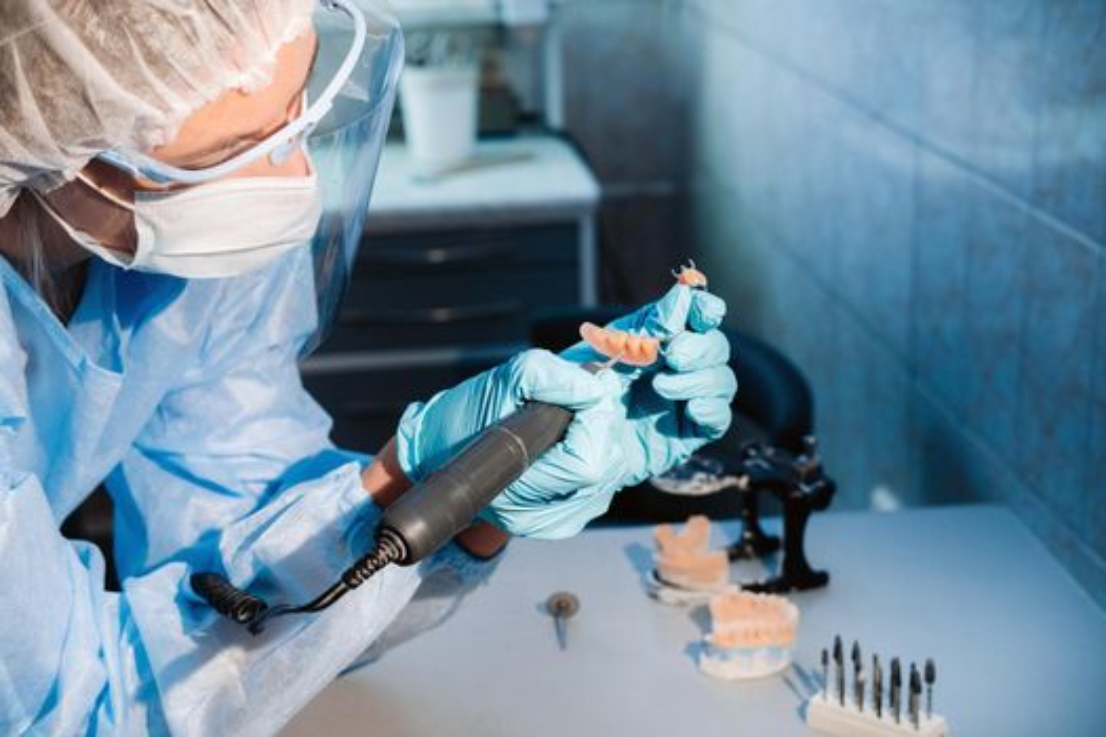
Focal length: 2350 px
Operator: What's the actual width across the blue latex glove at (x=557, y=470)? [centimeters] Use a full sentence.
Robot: The blue latex glove at (x=557, y=470) has a width of 10.9 centimeters.
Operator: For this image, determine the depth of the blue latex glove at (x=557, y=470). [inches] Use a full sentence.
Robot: The blue latex glove at (x=557, y=470) sits 54.7 inches from the camera.
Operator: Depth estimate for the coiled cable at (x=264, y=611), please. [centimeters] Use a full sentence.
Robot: The coiled cable at (x=264, y=611) sits 144.5 centimeters from the camera.
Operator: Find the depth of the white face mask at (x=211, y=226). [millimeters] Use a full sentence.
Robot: The white face mask at (x=211, y=226) has a depth from the camera of 1450 millimeters.
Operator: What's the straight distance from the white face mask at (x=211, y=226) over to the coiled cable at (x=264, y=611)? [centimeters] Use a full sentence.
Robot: A string stretched from the white face mask at (x=211, y=226) to the coiled cable at (x=264, y=611) would measure 24.0 centimeters.
